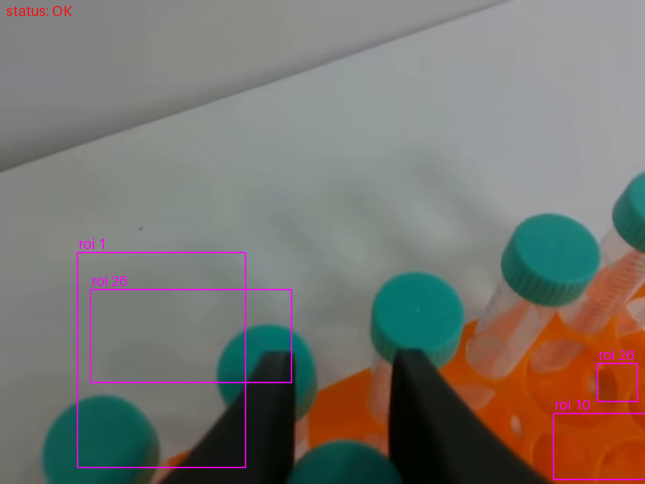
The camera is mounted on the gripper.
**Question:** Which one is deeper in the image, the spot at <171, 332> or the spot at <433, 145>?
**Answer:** the spot at <433, 145>

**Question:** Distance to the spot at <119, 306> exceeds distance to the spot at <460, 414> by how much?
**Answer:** 0.179 meters

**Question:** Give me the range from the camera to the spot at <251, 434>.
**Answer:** 0.083 meters

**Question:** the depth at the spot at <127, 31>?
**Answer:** 0.292 meters

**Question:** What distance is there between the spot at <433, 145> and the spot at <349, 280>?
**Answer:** 0.097 meters

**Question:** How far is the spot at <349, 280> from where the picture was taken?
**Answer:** 0.277 meters

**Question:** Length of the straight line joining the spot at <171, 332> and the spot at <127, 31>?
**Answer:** 0.143 meters

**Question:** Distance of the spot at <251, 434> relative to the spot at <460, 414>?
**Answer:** 0.030 meters

